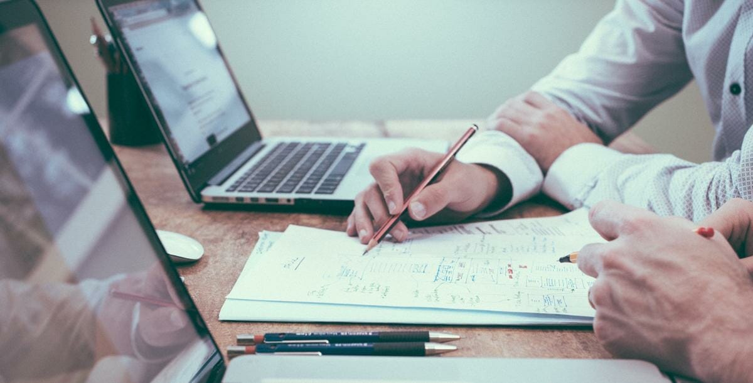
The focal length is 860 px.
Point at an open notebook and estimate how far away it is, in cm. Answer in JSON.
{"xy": [418, 277], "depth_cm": 72.0}
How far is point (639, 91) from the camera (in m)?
1.093
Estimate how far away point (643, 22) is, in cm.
106.1
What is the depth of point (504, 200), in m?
0.890
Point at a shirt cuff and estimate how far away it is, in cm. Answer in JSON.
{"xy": [505, 164], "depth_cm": 90.2}
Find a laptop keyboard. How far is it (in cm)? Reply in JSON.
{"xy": [299, 168], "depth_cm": 97.3}
